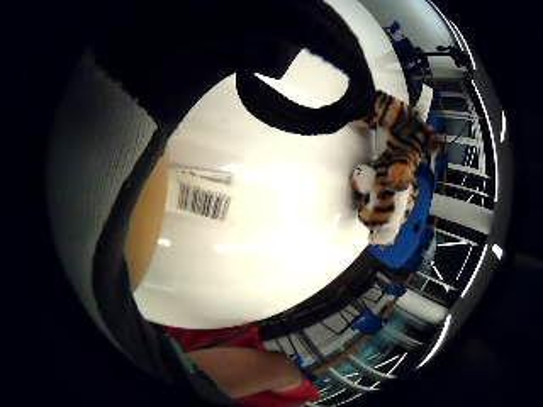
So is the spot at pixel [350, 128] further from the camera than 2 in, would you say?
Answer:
Yes.
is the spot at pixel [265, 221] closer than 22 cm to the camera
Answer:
Yes.
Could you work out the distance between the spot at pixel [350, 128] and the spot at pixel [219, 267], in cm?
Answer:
Roughly 19.6 cm.
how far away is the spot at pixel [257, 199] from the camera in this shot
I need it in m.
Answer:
Approximately 0.099 m.
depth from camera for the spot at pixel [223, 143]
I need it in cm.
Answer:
Approximately 7.7 cm.
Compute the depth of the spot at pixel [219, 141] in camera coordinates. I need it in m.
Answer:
About 0.075 m from the camera.
